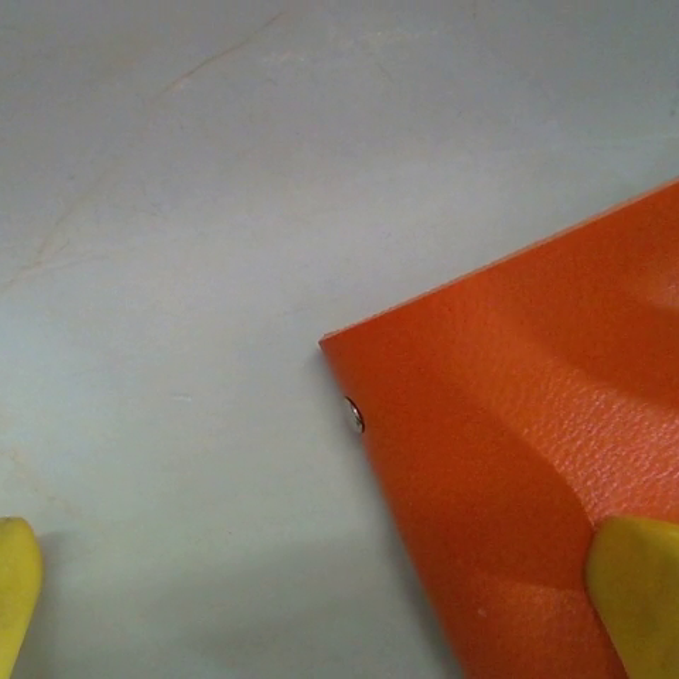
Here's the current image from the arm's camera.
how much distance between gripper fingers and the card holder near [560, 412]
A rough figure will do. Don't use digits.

Five centimetres

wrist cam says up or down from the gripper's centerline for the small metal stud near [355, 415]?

Up

